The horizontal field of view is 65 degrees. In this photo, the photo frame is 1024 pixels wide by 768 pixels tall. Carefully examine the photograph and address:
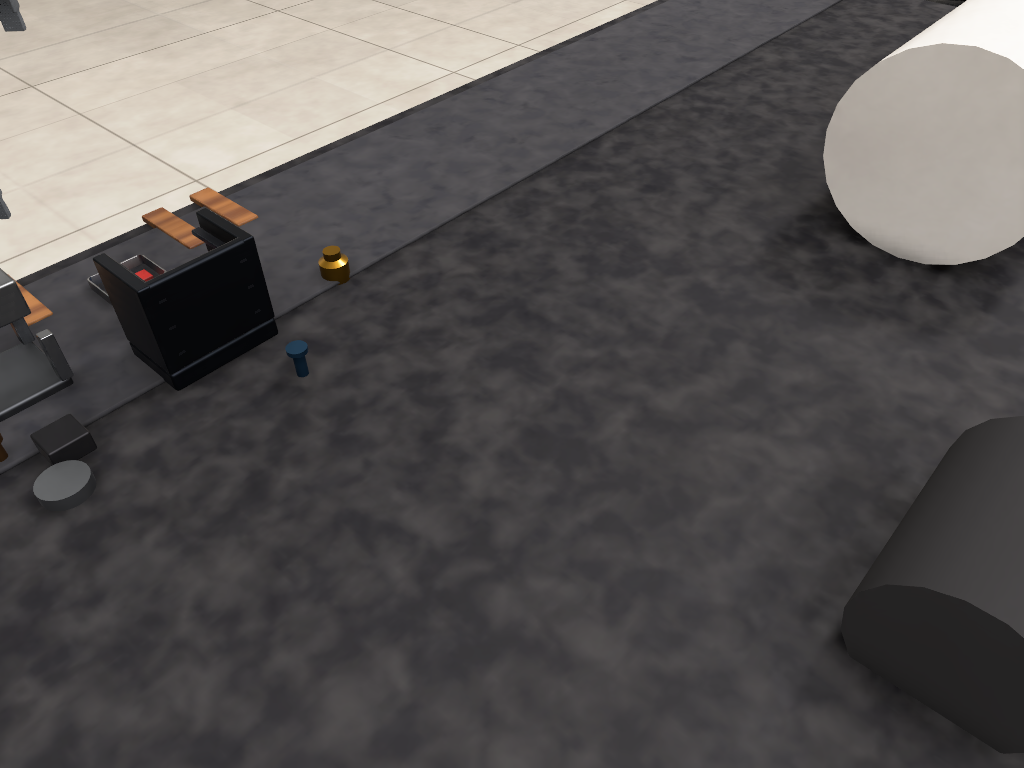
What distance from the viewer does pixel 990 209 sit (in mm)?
1110

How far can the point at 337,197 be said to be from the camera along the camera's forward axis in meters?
1.377

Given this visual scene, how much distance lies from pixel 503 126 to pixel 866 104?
0.687 m

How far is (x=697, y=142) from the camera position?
5.033 feet

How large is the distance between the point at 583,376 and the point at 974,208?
2.010 ft

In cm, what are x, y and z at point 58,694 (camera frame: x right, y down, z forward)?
(-41.4, 28.4, 72.8)

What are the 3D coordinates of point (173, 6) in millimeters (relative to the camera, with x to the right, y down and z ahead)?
(-2085, -2325, 4911)

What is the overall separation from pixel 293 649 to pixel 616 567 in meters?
0.328

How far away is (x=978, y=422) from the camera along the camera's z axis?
0.971 meters

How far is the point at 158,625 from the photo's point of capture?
779 millimetres

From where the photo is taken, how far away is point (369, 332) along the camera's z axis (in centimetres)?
111.4

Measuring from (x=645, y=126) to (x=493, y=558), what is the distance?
3.495 feet

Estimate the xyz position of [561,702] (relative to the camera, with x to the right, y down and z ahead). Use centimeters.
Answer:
(4.5, 28.7, 71.8)

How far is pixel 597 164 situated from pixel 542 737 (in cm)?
106.3

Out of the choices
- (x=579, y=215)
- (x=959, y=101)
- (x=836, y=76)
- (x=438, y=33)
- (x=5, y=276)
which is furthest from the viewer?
(x=438, y=33)

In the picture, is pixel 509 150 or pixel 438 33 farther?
pixel 438 33

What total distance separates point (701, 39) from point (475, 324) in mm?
1202

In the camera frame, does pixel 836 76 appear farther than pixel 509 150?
Yes

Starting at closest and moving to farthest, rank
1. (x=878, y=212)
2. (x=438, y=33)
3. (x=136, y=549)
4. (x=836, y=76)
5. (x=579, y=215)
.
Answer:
(x=136, y=549), (x=878, y=212), (x=579, y=215), (x=836, y=76), (x=438, y=33)

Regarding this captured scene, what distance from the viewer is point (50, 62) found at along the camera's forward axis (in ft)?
13.936

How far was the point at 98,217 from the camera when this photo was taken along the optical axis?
3.060 metres

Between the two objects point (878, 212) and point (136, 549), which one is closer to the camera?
point (136, 549)

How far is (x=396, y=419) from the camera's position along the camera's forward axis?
98.6cm
